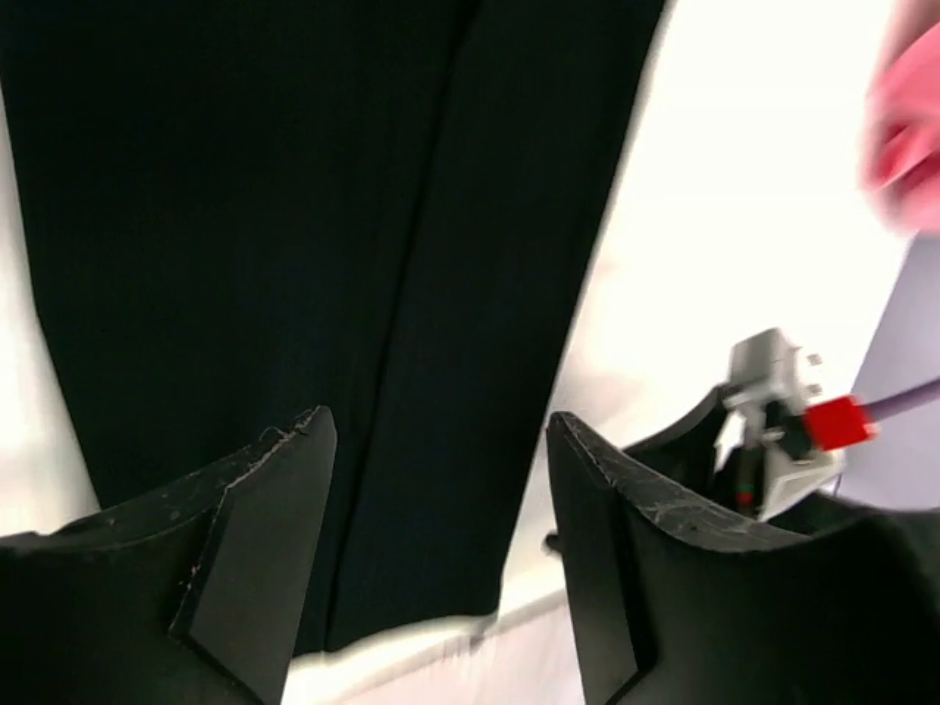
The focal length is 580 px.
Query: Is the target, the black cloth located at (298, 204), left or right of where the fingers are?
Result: Going by the photo, left.
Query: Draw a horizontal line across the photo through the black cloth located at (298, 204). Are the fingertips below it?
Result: Yes.
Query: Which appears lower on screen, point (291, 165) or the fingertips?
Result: In the image, the fingertips appear lower than point (291, 165).
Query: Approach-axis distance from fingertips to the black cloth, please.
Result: Looks like 11.2 centimeters.
